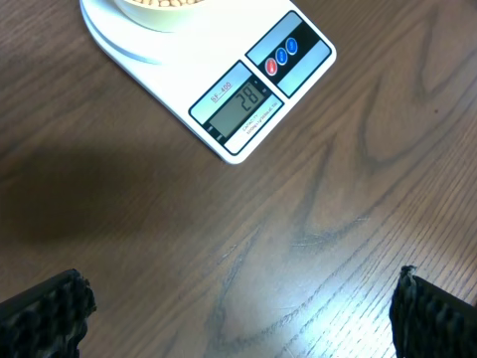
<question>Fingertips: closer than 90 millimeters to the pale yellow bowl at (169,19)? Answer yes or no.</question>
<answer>No</answer>
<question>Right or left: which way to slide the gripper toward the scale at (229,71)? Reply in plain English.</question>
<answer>Left, that's it.</answer>
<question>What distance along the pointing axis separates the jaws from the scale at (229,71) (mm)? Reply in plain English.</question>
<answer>About 221 millimeters, forward only.</answer>
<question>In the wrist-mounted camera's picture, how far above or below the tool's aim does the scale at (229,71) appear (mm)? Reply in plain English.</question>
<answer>A correction of 34 millimeters up.</answer>
